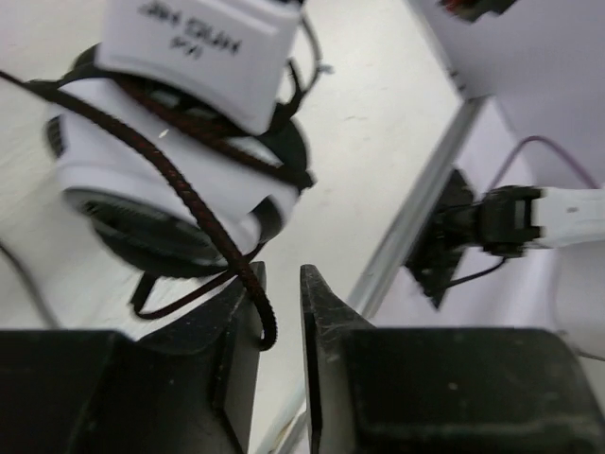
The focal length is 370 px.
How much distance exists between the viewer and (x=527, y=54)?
0.588 meters

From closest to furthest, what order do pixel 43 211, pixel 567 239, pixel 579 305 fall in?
pixel 43 211
pixel 567 239
pixel 579 305

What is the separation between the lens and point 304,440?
40.2cm

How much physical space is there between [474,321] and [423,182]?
252 millimetres

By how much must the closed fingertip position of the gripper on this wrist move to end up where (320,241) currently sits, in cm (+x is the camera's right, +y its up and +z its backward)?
(3.5, 0.4, -28.2)

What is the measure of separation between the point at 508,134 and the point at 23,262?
778 millimetres

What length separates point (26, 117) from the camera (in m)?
0.274

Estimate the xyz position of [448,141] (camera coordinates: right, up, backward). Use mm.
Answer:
(255, 148, -615)

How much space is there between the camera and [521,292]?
71.4cm

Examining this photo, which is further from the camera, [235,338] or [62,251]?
[62,251]

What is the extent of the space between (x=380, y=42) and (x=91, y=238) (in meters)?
0.445

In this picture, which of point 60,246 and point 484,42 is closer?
point 60,246

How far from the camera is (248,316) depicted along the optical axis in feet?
0.375

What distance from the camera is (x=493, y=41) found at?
1.958ft

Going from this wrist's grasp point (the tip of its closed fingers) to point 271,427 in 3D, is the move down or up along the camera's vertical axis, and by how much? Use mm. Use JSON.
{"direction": "down", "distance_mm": 185}

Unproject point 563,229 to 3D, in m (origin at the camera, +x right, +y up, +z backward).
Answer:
(0.295, 0.001, -0.403)

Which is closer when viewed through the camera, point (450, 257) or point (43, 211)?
point (43, 211)

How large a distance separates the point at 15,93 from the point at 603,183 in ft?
2.894

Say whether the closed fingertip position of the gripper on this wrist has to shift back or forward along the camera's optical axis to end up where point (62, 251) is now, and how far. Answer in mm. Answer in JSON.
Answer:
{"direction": "forward", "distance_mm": 134}

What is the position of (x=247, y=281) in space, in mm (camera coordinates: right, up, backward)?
(-15, -16, -118)

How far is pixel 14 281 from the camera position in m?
0.265

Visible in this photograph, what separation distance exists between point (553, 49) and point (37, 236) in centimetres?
71.8

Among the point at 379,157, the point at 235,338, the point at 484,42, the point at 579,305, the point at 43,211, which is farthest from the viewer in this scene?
the point at 579,305

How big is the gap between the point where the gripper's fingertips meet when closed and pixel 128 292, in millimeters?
212

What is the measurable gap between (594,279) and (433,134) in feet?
1.550

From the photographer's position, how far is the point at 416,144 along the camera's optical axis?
0.546 meters

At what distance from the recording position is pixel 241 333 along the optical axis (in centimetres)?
10.2
